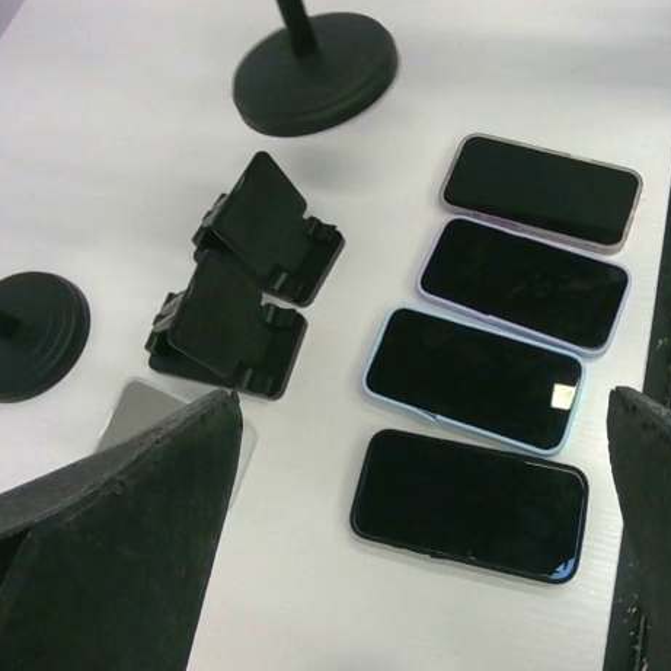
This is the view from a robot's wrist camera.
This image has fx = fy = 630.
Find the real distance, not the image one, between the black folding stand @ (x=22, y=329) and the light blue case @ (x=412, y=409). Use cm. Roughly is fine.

33 centimetres or so.

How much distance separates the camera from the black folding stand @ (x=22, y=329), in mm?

Around 502 millimetres.

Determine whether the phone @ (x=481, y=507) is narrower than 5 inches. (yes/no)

Yes

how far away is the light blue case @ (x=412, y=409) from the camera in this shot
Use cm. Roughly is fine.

44 centimetres.

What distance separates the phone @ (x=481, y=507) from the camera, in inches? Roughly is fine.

16 inches or so.

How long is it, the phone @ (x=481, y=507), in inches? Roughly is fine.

Looks like 6 inches.

